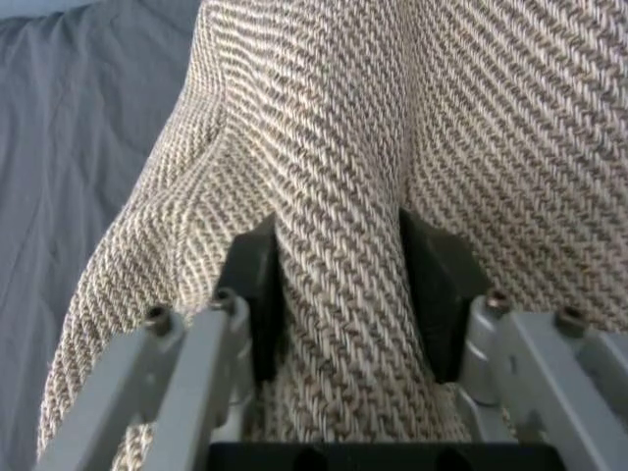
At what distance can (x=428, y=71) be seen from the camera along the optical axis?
0.162 m

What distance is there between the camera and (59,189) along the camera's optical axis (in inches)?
12.23

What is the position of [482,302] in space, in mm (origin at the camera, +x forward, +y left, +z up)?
(86, -47, -14)

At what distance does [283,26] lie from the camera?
13.7 cm

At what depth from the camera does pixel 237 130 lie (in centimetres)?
17.1

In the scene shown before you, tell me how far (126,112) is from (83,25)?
156 millimetres

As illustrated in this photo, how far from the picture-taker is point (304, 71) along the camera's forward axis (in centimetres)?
12.8

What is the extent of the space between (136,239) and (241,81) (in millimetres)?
81

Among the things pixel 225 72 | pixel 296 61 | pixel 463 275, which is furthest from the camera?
pixel 225 72

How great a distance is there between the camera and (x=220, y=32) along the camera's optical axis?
18.4 cm

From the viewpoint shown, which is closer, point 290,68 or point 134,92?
point 290,68

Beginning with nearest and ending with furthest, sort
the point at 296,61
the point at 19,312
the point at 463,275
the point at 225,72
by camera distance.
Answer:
1. the point at 463,275
2. the point at 296,61
3. the point at 225,72
4. the point at 19,312

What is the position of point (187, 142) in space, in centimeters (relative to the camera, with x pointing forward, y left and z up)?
(18.3, 7.1, 4.0)

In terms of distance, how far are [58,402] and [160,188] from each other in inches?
3.48

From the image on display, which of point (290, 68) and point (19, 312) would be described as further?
point (19, 312)

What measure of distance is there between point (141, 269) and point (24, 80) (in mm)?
377

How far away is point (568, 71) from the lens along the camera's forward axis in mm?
134

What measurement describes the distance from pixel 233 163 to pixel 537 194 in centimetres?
14.2

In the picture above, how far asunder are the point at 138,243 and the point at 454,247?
0.145 metres

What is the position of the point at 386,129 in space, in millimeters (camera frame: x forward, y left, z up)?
(135, -32, 34)

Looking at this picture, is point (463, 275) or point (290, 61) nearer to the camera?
point (463, 275)

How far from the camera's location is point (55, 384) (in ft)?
0.477

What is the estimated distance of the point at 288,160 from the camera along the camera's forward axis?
0.397 ft
